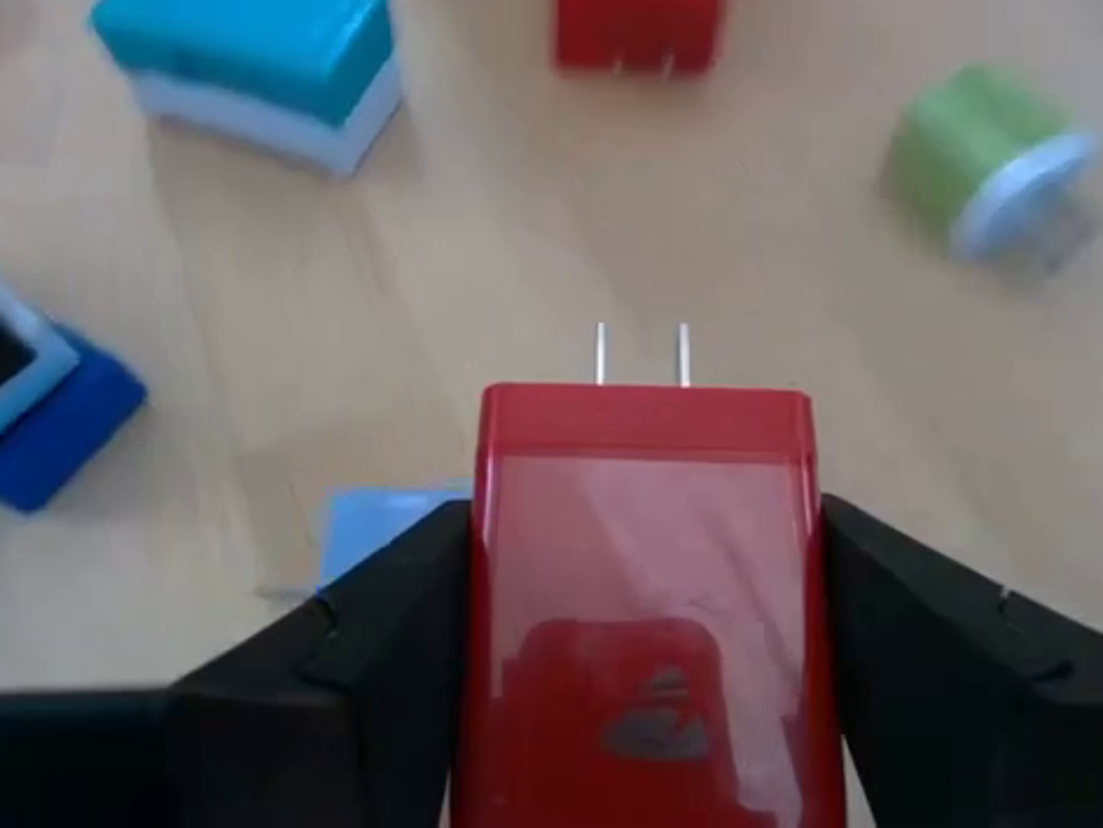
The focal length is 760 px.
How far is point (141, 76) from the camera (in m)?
0.18
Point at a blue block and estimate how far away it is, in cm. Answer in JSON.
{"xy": [45, 426], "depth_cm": 14.7}
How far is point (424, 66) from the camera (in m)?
0.21
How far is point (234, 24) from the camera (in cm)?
17.1
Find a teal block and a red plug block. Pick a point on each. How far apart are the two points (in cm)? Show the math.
Teal block: pixel (251, 61), depth ~ 16.9 cm
Red plug block: pixel (643, 599), depth ~ 8.4 cm
Gap in the image plane ~ 12.8 cm
Depth gap = 16.9 - 8.4 = 8.5 cm
Distance = sqrt(gap in the image plane**2 + depth gap**2) = sqrt(12.8**2 + 8.5**2) = 15.4 cm
